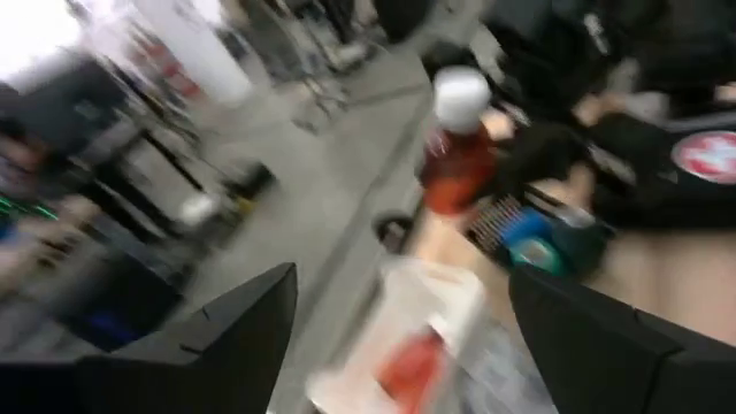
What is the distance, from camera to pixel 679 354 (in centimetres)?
5.7

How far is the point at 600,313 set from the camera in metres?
0.072

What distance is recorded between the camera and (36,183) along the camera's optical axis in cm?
238.9

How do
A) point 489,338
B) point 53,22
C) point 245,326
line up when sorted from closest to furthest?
point 245,326, point 489,338, point 53,22

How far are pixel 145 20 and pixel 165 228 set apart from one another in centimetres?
303.5

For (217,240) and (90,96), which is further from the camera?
(217,240)

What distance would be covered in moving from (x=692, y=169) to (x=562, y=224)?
0.144 meters

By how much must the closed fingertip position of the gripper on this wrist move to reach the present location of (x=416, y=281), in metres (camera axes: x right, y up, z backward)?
(0.047, -0.070, -0.360)

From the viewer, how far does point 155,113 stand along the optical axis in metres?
2.919

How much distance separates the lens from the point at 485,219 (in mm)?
507

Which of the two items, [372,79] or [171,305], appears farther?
[372,79]

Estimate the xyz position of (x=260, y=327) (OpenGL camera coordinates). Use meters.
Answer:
(-0.023, -0.025, -0.078)

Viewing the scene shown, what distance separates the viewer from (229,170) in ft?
11.246

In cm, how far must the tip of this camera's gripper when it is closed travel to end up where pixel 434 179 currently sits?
15.0

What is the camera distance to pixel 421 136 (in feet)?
8.692

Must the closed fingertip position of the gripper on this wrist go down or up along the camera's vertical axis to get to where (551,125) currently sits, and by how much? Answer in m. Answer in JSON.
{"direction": "up", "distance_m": 0.069}

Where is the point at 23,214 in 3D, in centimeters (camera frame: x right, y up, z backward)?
(-218.1, -2.8, -231.1)

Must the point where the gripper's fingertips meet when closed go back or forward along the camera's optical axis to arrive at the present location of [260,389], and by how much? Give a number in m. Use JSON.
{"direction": "back", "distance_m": 0.030}

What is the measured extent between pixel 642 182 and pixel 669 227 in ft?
0.885

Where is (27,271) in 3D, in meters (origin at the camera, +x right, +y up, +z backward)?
(-2.042, -0.367, -2.185)

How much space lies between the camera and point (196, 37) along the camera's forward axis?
4.841 m

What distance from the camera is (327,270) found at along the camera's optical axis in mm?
2086

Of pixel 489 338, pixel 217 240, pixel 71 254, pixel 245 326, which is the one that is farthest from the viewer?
pixel 217 240

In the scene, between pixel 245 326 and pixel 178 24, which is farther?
pixel 178 24

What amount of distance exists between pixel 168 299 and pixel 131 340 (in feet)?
1.028

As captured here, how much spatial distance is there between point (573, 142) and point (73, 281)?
108.09 inches

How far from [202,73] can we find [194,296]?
3505 millimetres
